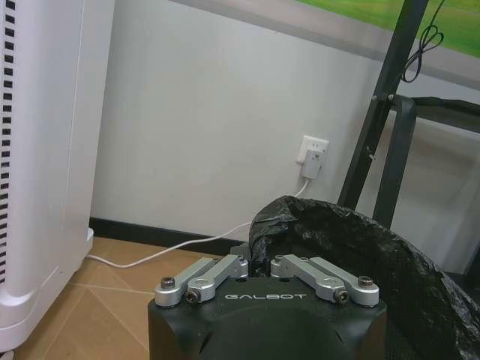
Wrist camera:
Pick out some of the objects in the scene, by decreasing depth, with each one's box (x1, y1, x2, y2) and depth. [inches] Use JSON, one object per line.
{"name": "white wall outlet", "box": [296, 136, 329, 164], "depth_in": 35.0}
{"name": "white power plug", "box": [301, 149, 325, 179], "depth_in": 34.5}
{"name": "black cable", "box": [401, 0, 446, 83], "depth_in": 30.9}
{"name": "black metal rack", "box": [338, 0, 480, 290], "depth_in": 25.6}
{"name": "white air purifier", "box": [0, 0, 114, 352], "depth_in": 14.4}

